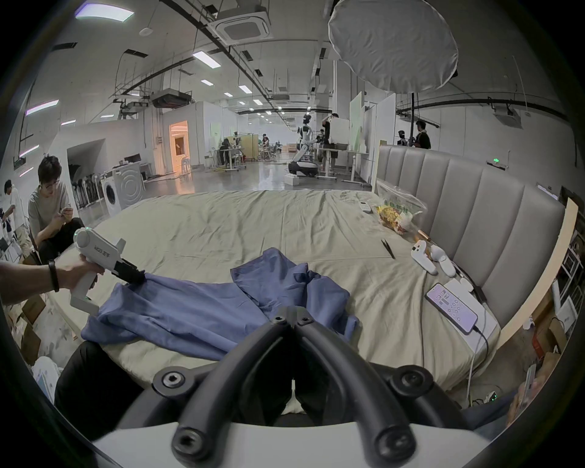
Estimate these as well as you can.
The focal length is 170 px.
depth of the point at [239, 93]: 5.606 m
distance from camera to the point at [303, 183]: 3.437 m
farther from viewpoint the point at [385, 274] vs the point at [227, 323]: the point at [385, 274]
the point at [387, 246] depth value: 0.541 m
